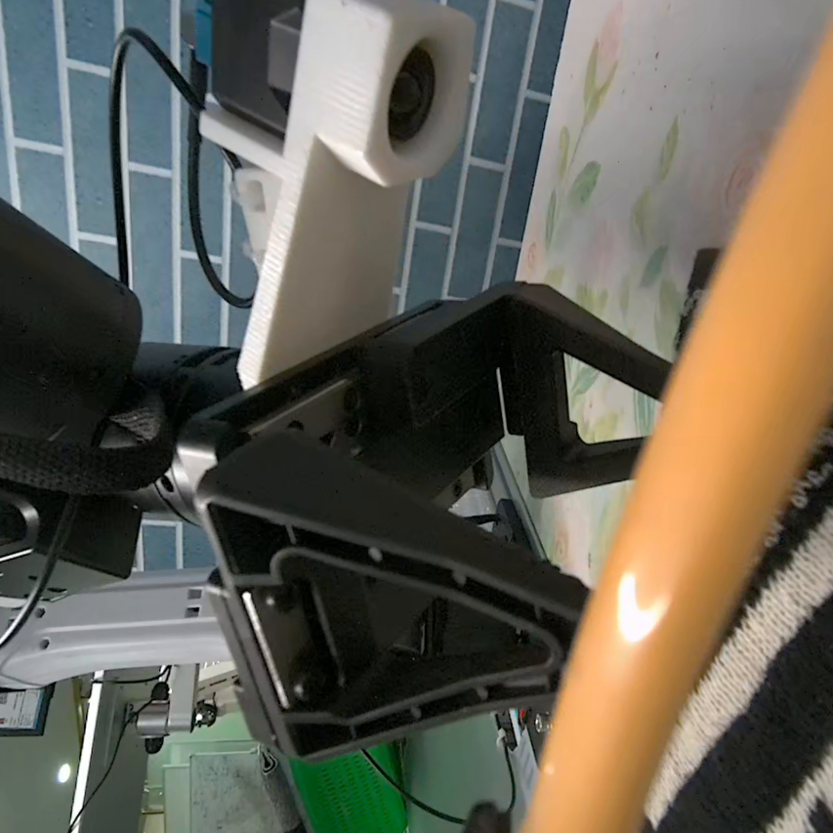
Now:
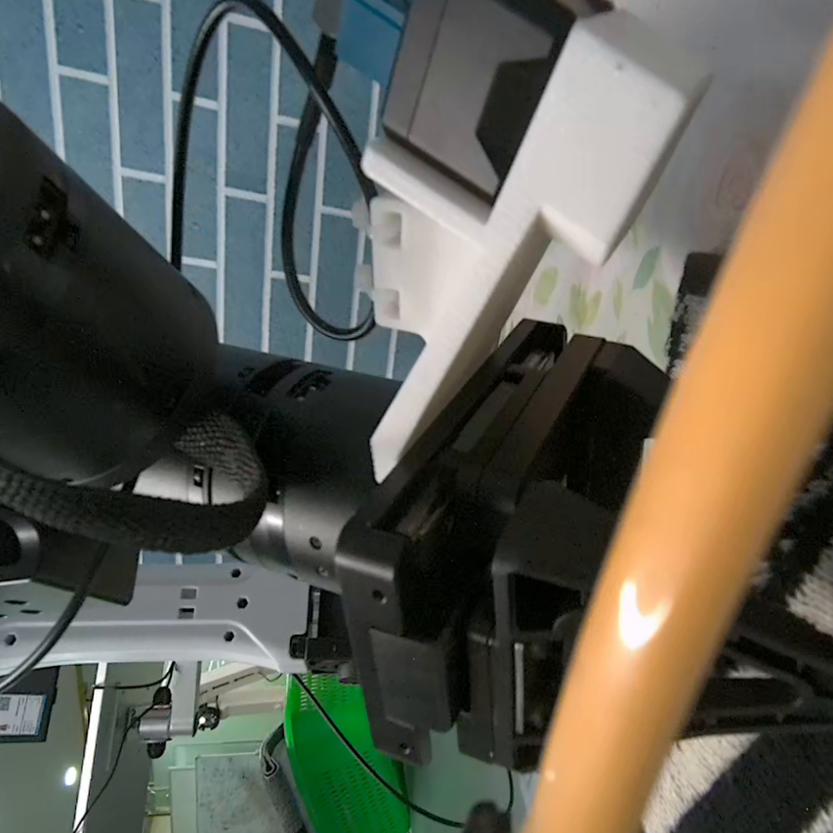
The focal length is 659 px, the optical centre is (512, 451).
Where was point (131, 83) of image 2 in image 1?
[139, 78]
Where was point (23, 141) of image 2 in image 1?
moved
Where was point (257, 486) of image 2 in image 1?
moved
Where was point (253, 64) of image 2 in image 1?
hidden
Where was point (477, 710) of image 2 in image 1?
moved
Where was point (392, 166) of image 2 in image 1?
moved
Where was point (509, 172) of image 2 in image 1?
moved
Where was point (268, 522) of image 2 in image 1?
moved
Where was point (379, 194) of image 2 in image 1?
moved
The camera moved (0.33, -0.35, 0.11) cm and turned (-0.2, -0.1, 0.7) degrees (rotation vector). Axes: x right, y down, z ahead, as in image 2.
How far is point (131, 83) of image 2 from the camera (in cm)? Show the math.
In image 1: (139, 78)
Lens distortion: small, but non-square pixels can throw off triangulation
Depth ≈ 52.2 cm
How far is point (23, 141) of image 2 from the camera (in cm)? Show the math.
In image 1: it moved, so can't triangulate
Depth ≈ 12.6 cm
